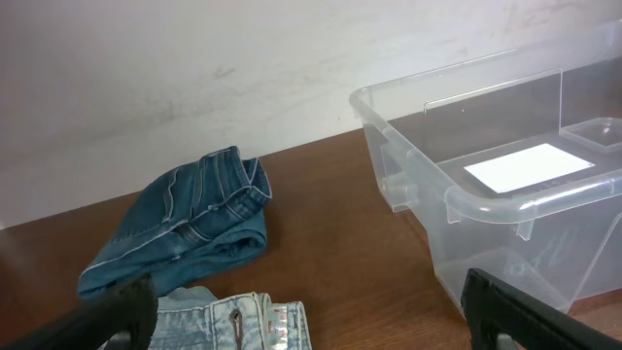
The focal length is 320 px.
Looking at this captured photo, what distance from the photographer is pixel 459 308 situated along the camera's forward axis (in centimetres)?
26.0

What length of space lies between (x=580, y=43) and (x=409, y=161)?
0.354 metres

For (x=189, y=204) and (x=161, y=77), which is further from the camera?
(x=161, y=77)

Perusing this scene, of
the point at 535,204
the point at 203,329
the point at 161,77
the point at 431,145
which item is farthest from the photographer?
the point at 161,77

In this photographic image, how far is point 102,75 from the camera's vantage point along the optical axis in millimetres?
521

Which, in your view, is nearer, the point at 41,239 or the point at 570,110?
the point at 570,110

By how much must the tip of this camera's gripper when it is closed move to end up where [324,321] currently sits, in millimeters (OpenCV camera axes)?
(12, 96, 185)

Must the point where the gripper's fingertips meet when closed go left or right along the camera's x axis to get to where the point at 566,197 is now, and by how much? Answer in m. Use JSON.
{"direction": "right", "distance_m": 0.131}

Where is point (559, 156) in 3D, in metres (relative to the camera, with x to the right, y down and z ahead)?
(0.321, -0.026, 0.405)

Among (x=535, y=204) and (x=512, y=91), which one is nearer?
(x=535, y=204)

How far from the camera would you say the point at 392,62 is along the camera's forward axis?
0.594 meters

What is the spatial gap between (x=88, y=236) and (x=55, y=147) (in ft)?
0.606

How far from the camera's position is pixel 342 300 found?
29.4 cm

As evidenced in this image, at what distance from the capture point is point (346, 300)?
0.294 metres

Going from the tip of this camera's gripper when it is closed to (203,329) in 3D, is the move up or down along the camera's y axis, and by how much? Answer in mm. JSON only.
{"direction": "down", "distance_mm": 85}

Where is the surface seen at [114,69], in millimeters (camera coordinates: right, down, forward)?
(-330, -177, 520)

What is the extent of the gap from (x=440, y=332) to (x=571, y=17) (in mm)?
702

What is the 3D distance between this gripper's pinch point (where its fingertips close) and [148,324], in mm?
48

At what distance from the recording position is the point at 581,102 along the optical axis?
0.439 m

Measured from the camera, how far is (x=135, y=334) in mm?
85

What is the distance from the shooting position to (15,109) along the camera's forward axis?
52.2cm

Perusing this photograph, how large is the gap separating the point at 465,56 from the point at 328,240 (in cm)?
48.3

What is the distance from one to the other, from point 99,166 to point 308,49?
44.5 centimetres

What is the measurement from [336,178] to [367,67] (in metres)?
0.238

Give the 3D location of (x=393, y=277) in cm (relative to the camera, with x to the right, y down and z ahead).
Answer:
(7.8, 9.8, 30.5)

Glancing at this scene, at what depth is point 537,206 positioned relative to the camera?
16.1 cm

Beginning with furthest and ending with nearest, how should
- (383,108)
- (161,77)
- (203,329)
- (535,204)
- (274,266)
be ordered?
(161,77) > (383,108) > (274,266) > (203,329) > (535,204)
